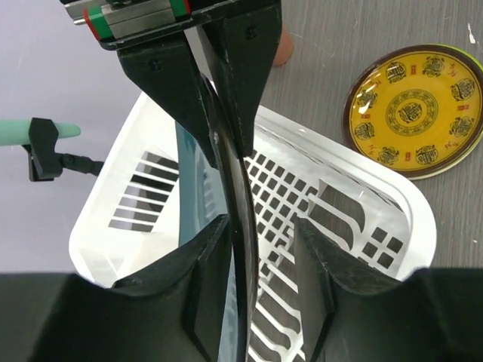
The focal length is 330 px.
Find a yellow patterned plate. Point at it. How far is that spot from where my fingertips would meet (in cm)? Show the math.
Where the fingertips would meet: pixel (260, 222), depth ≈ 14.9 cm
Yellow patterned plate: pixel (419, 105), depth ≈ 36.0 cm
Ahead = object depth - fingertip depth = 36.0 - 14.9 = 21.1 cm
Right of the fingertips ≈ 17.2 cm
Down from the fingertips ≈ -10.3 cm
Total distance = √(ahead² + right² + down²) = √(21.1² + 17.2² + (-10.3)²) = 29.1 cm
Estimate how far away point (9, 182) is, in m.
0.505
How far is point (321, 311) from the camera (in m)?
0.081
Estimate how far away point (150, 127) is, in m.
0.460
